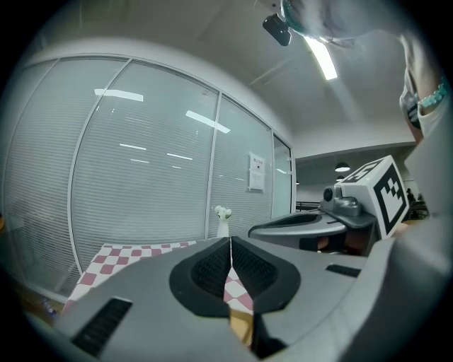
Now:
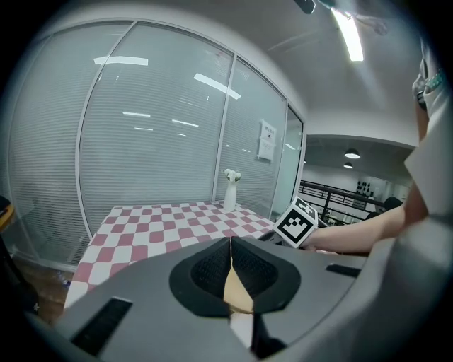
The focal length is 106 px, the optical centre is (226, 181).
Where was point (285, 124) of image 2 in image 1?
[273, 153]
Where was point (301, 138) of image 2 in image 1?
[290, 163]
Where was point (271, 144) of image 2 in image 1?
[261, 174]
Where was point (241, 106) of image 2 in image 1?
[229, 139]
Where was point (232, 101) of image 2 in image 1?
[220, 135]
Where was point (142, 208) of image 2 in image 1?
[131, 248]
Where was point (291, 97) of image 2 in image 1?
[275, 126]
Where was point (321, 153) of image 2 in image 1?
[312, 173]
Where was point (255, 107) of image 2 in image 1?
[242, 140]
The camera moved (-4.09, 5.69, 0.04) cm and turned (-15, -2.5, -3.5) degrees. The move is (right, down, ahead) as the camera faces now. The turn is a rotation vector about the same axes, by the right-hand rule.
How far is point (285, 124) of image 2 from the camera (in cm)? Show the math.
Match in image 1: (273, 153)
Lens distortion: too large to triangulate
Estimated depth ≈ 142.9 cm
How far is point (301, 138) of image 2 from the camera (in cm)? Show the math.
Match in image 1: (290, 163)
Lens distortion: too large to triangulate
Estimated depth ≈ 196.6 cm
